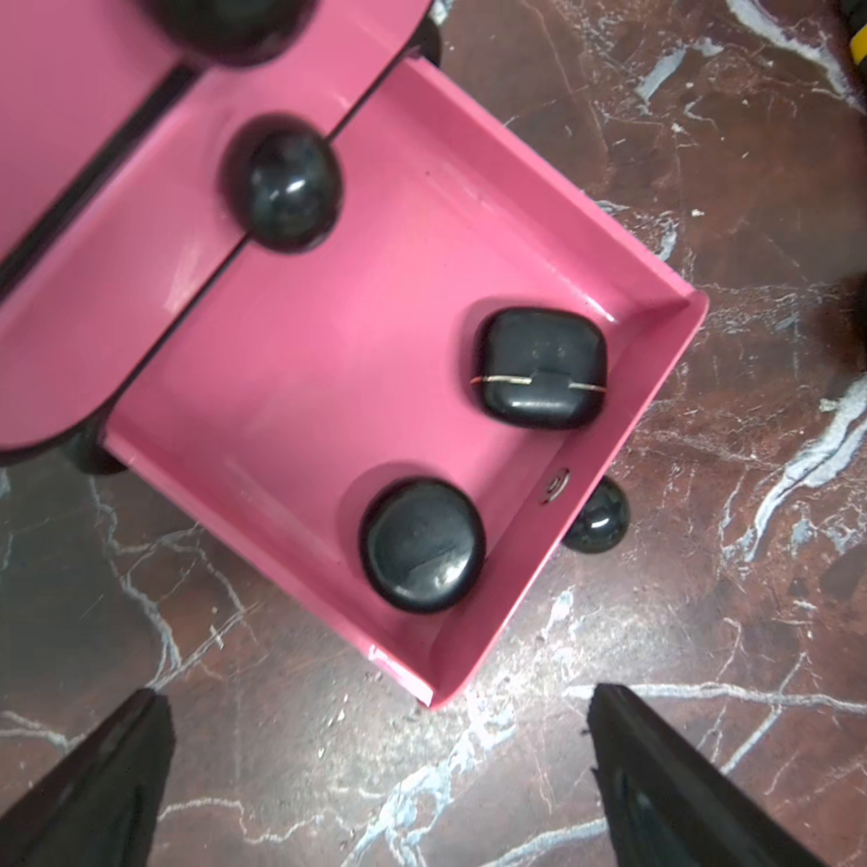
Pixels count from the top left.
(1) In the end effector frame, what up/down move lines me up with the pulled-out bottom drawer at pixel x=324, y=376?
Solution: Up by 1.6cm
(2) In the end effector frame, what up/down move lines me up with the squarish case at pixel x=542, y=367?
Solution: Up by 2.5cm
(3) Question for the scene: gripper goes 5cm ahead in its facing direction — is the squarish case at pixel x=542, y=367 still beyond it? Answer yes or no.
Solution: Yes
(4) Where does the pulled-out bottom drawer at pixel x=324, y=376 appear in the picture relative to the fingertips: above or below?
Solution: Above
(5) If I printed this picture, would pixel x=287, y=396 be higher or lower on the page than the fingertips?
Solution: Higher
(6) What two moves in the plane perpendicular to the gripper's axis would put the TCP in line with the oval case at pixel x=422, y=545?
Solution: Right by 1.6cm, down by 2.8cm
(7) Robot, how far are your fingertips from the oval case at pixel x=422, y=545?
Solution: 8.6cm
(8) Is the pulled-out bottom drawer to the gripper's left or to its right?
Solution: Left
